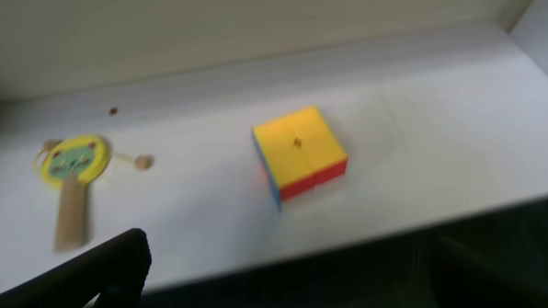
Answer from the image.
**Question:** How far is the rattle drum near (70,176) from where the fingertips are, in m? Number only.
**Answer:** 0.232

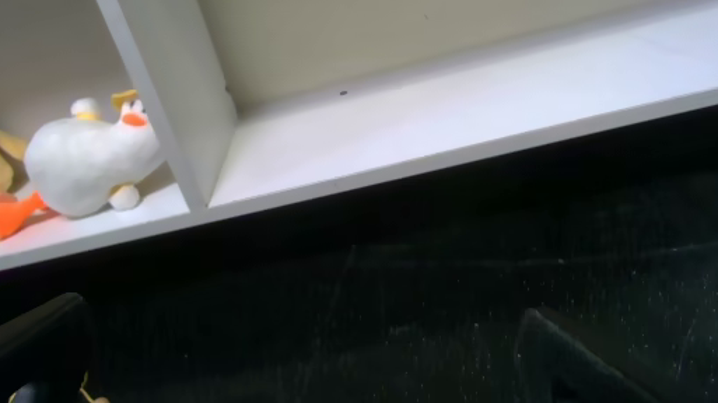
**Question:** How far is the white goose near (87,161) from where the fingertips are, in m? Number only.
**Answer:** 0.284

